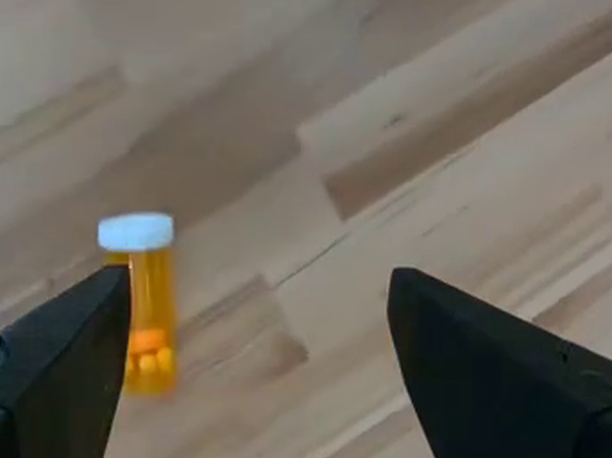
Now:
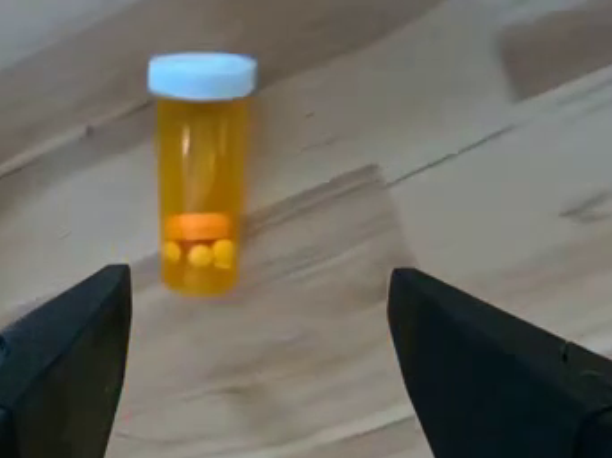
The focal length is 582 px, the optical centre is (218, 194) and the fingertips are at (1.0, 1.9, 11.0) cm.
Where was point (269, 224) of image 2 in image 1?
[194, 330]
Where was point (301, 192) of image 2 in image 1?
[212, 304]
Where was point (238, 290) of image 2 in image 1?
[178, 387]
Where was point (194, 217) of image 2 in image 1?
[143, 333]
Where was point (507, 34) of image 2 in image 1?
[328, 178]
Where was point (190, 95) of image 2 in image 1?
[132, 246]
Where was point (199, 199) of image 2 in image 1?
[145, 319]
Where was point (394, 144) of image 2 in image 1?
[270, 259]
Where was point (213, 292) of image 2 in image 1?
[160, 391]
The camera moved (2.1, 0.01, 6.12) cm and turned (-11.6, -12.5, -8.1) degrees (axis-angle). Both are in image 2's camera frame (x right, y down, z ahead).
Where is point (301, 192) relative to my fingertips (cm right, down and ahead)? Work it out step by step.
Match in image 1: (212, 304)
Lens distortion: small
With the camera's turn undone = (212, 304) rotated by (11.6, 12.5, 8.1) degrees = (332, 193)
Parallax in x = 332 − 301 = 31 px
Pixels from centre = 332 − 218 = 114 px
Depth = (focal length × move right − pixels from centre × move ahead) ÷ parallax = (582 × 2.1 − 114 × 6.12) ÷ 31 = (1222.2 − 697.68) ÷ 31 = 524.52 ÷ 31 = 16.9 cm
Right of the camera = (x − centre x) × depth ÷ focal length = (301 − 218) × 16.9 ÷ 582 = 2.4 cm
Down from the camera = (y − centre y) × depth ÷ focal length = (192 − 194) × 16.9 ÷ 582 = -0.1 cm
Offset = (right, down, depth) − fingertips = (2.4, -0.1, 16.9) − (1.0, 1.9, 11.0) = (1.4, -2.0, 5.9) cm
Between the fingers? no
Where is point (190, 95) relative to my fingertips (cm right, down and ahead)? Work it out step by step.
Match in image 1: (132, 246)
Lens distortion: small
With the camera's turn undone = (132, 246) rotated by (11.6, 12.5, 8.1) degrees = (262, 124)
Parallax in x = 262 − 190 = 72 px
Pixels from centre = 262 − 218 = 44 px
Depth = (focal length × move right − pixels from centre × move ahead) ÷ parallax = (582 × 2.1 − 44 × 6.12) ÷ 72 = (1222.2 − 269.28) ÷ 72 = 952.92 ÷ 72 = 13.2 cm
Right of the camera = (x − centre x) × depth ÷ focal length = (190 − 218) × 13.2 ÷ 582 = -0.6 cm
Down from the camera = (y − centre y) × depth ÷ focal length = (95 − 194) × 13.2 ÷ 582 = -2.2 cm
Offset = (right, down, depth) − fingertips = (-0.6, -2.2, 13.2) − (1.0, 1.9, 11.0) = (-1.6, -4.1, 2.2) cm
Between the fingers? no
